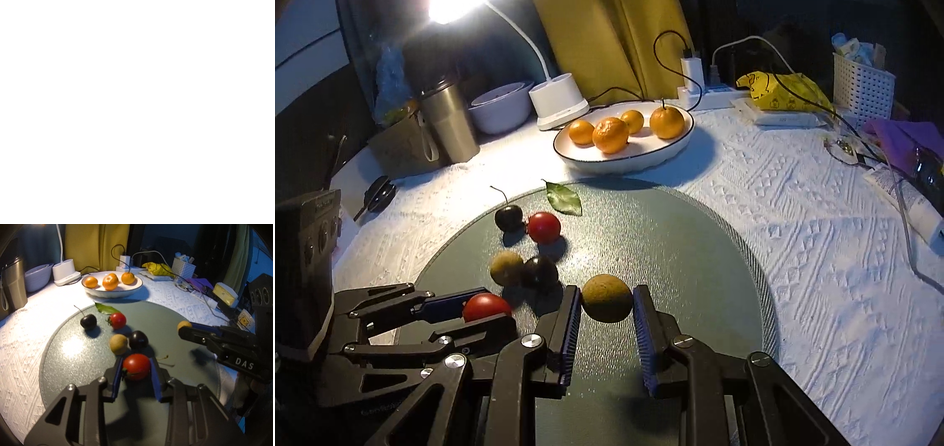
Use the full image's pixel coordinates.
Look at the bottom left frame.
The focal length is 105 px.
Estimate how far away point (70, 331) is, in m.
0.15
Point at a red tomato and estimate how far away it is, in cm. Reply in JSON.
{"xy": [136, 366], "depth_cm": 10.2}
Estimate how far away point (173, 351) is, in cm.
16.4
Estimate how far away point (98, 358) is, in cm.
13.5
